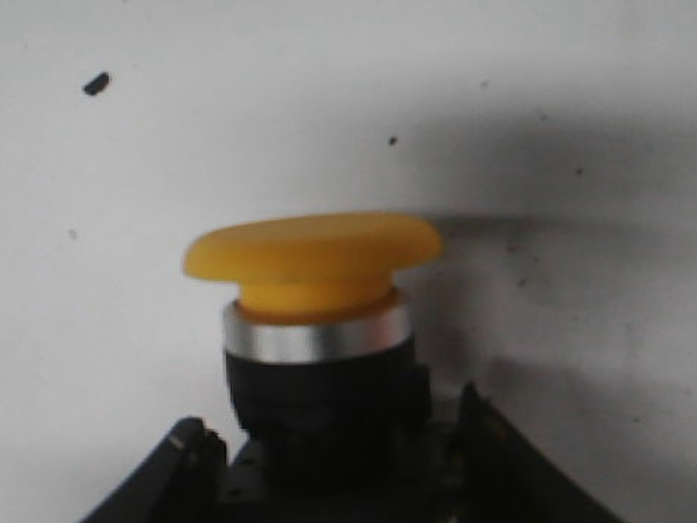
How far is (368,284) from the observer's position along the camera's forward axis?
0.100m

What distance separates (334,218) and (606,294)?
5.4 centimetres

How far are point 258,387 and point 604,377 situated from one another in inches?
2.75

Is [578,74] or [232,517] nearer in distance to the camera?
[232,517]

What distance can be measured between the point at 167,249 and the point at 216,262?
5.1cm

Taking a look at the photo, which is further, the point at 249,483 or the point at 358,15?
the point at 358,15

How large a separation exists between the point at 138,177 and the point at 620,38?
3.65 inches

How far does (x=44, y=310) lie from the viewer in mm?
147

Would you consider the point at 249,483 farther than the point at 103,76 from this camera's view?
No

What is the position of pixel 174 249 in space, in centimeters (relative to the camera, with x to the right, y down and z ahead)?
(-3.5, -0.2, 14.2)

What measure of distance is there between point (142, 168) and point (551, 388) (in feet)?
0.294

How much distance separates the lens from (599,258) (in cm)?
13.1

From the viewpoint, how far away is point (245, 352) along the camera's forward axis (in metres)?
0.097

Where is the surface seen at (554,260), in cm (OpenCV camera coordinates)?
(3.8, 0.0, 13.2)

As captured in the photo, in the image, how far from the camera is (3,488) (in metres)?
0.153

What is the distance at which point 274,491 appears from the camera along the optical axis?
9.5cm

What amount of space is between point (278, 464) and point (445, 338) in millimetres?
50

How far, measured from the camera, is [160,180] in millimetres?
141

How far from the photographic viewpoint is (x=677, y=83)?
0.415 feet

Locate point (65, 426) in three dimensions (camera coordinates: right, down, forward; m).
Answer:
(-0.060, 0.035, 0.150)

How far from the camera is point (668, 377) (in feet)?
0.432
